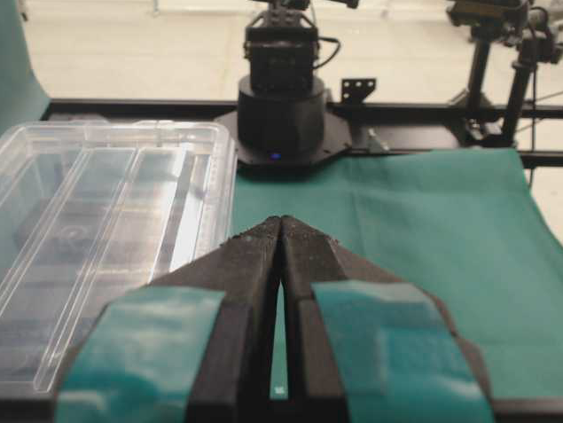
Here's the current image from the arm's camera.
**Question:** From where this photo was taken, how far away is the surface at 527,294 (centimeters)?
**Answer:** Roughly 38.0 cm

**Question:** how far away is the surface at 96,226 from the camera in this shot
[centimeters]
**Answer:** Roughly 45.0 cm

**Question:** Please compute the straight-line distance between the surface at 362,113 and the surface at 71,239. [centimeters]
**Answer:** Roughly 32.1 cm

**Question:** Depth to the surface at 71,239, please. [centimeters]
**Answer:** Roughly 43.6 cm

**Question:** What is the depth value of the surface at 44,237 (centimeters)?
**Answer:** Roughly 43.5 cm

